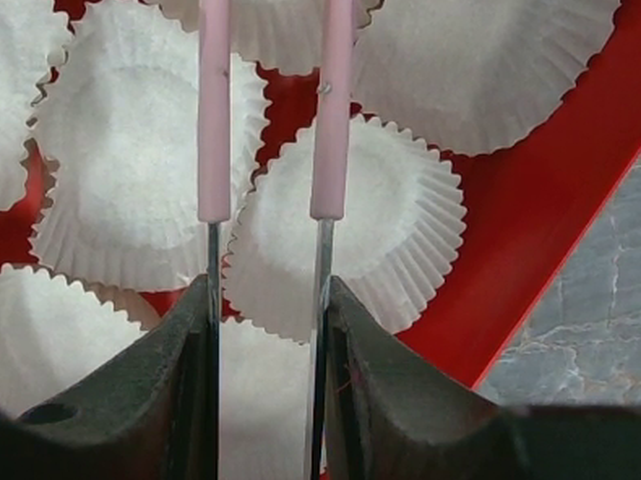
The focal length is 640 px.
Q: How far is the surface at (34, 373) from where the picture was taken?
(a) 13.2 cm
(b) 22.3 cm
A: (b) 22.3 cm
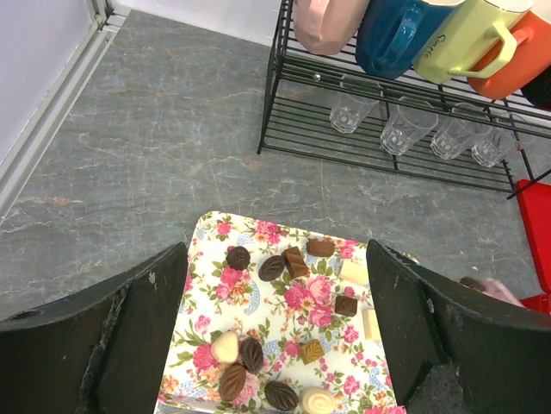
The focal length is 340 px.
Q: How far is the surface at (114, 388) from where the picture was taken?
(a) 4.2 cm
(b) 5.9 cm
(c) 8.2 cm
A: (c) 8.2 cm
